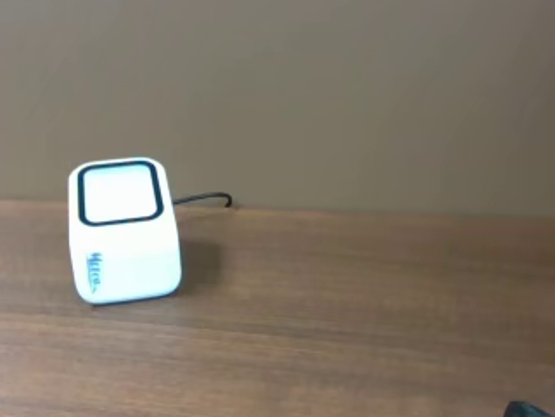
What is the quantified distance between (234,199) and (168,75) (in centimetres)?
15.5

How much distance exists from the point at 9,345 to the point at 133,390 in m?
0.12

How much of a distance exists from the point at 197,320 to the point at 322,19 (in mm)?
308

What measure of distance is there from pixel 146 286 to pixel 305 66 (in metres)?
0.27

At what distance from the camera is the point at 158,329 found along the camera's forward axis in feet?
1.39

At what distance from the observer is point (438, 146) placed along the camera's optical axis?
0.59 m

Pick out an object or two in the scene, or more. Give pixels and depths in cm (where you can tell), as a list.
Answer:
- thin cable [203,196]
- scanner [125,230]: 44.6 cm

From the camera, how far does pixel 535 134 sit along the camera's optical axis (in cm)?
57.6

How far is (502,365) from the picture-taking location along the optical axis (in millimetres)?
390

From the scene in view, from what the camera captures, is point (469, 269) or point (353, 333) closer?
point (353, 333)

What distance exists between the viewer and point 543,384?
37.4cm

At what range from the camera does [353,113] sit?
0.58 m

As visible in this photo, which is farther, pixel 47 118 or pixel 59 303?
pixel 47 118

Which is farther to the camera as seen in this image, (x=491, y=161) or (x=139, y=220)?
(x=491, y=161)

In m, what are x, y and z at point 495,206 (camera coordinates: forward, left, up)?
(0.612, -0.227, 0.001)

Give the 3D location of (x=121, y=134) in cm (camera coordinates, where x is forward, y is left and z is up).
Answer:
(61.4, 17.4, 8.3)

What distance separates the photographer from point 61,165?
2.089 feet

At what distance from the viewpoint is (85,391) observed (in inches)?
14.17
